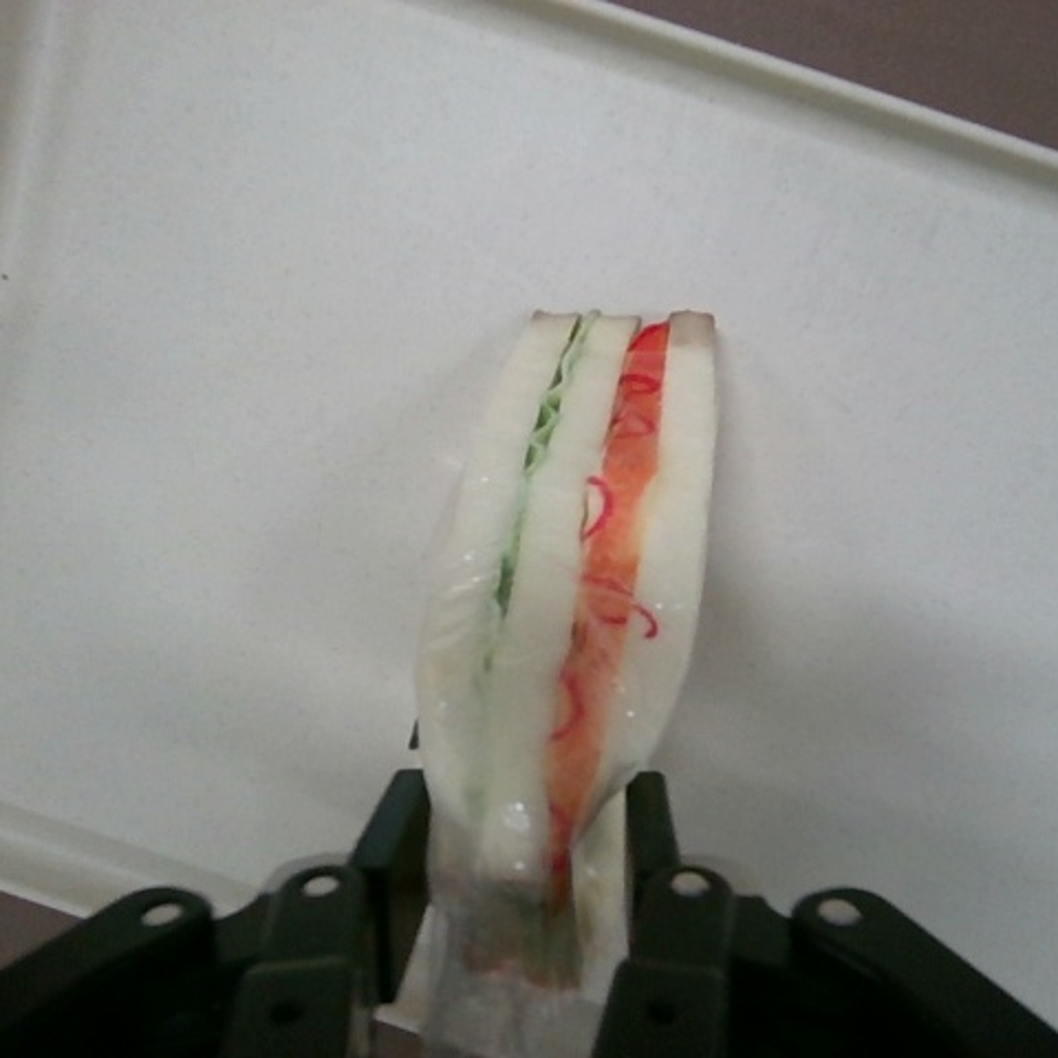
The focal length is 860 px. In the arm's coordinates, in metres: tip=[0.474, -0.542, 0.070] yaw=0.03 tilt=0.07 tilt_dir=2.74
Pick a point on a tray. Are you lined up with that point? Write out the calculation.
Tray: at (250, 241)
Spot straight below the gripper: (533, 814)
Gap right in the picture ~ -0.078 m
Gap up in the picture ~ 0.121 m
Picture right, in the arm's axes = (cos(yaw), sin(yaw)) = (cos(0.03), sin(0.03)) = (1.000, 0.030)
Picture up, in the arm's axes = (-sin(yaw), cos(yaw)) = (-0.030, 1.000)
Move = gap right * picture right + gap up * picture up = -0.078 * (1.000, 0.030) + 0.121 * (-0.030, 1.000) = (-0.082, 0.119) m
Goal = tip + move = (0.474, -0.542) + (-0.082, 0.119) = (0.392, -0.423) m
Distance to move = sqrt((-0.082)**2 + 0.119**2) = 0.145 m
Lined up (within 0.02 m)? 0.145 >= 0.02, so no
